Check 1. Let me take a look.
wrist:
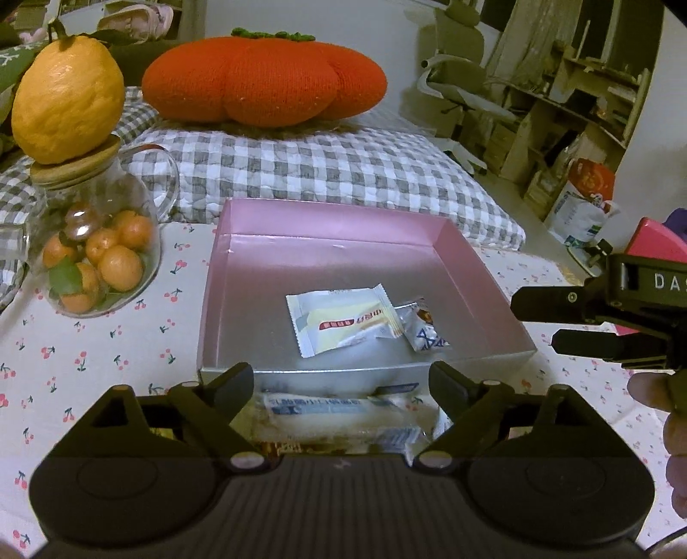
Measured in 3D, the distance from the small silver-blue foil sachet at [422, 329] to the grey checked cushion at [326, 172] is 212 millimeters.
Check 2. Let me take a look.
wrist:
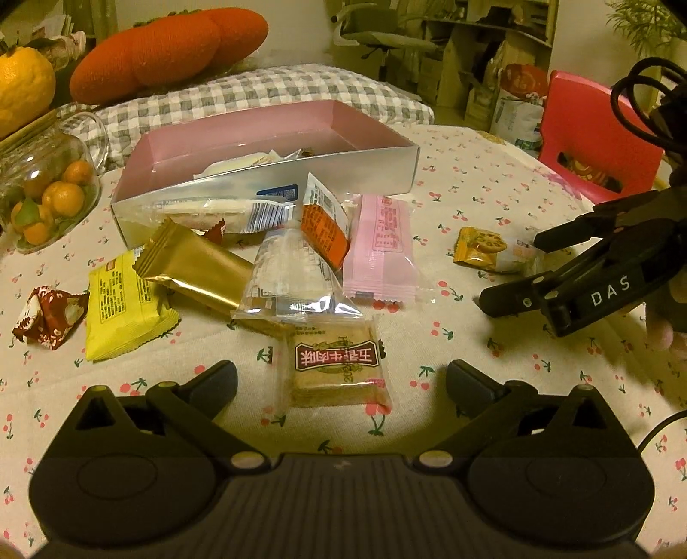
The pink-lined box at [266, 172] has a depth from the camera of 213 millimeters.
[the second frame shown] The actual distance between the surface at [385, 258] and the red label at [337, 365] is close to 66 millimeters.
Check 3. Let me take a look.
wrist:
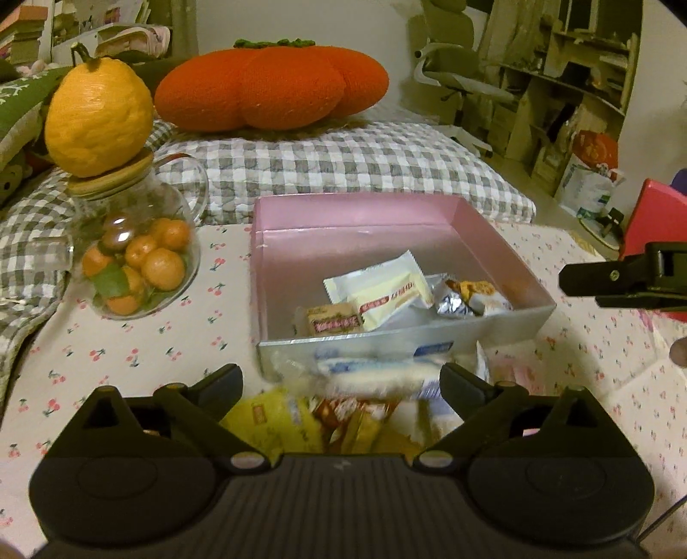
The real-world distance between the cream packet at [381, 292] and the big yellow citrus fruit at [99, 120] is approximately 261 millimeters.
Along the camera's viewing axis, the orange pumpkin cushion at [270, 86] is 309 millimeters out.
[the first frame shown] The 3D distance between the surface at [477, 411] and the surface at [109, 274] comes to 267 millimeters.
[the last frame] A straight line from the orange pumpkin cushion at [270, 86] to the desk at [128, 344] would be 310 millimeters long.
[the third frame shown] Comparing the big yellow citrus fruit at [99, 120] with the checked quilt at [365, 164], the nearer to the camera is the big yellow citrus fruit.
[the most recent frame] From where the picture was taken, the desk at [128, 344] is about 223 millimeters away.
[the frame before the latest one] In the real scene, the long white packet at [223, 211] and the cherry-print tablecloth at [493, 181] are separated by 299 millimeters, point to point.
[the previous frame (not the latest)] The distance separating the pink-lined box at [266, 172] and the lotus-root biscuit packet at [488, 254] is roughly 167 millimeters.
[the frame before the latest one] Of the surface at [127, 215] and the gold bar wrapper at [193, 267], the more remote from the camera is the surface at [127, 215].
